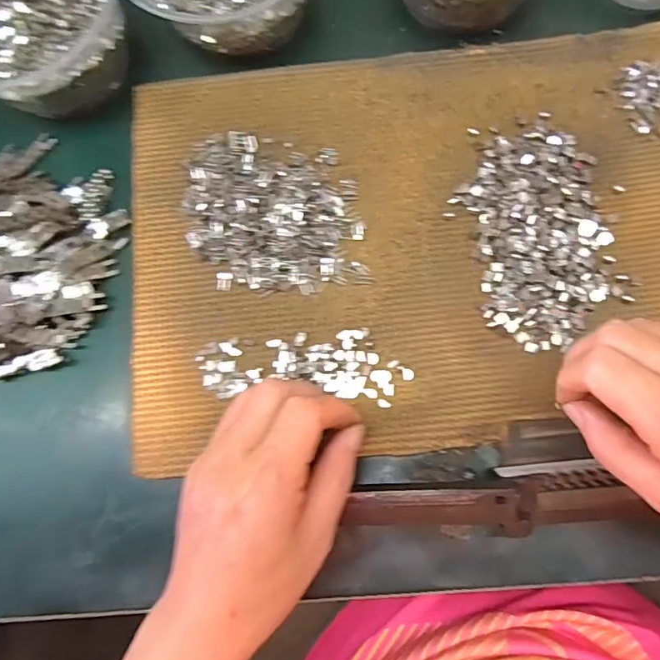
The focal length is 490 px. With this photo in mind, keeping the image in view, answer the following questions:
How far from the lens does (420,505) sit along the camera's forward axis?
0.859ft

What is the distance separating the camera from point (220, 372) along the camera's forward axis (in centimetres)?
30.7

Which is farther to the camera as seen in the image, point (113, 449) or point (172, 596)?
point (113, 449)

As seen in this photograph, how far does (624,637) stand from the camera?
28.0 centimetres

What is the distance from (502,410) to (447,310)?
6.8cm

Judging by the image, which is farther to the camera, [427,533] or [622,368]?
[427,533]

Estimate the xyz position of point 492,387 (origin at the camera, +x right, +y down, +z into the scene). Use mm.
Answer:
(97, 34, 281)

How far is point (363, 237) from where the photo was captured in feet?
1.022

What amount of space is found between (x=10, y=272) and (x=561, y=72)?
1.226 ft

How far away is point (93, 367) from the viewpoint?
13.31 inches

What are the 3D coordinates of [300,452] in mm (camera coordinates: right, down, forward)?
(-12, 56, 230)

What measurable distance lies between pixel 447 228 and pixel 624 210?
0.365ft

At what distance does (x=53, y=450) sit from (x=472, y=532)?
259mm

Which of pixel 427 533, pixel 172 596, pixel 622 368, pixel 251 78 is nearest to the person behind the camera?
pixel 622 368

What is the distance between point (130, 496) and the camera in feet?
1.013

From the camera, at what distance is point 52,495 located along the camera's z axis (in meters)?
0.321

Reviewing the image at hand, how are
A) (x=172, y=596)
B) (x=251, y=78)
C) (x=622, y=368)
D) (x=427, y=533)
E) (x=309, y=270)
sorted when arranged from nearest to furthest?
1. (x=622, y=368)
2. (x=172, y=596)
3. (x=427, y=533)
4. (x=309, y=270)
5. (x=251, y=78)

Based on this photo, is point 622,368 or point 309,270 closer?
point 622,368

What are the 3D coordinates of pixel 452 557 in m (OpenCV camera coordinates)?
(0.071, 0.129, 0.275)

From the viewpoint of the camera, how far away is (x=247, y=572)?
21.6 cm

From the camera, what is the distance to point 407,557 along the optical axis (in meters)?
0.282

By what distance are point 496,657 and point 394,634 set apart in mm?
73

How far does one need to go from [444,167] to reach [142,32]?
24.4cm
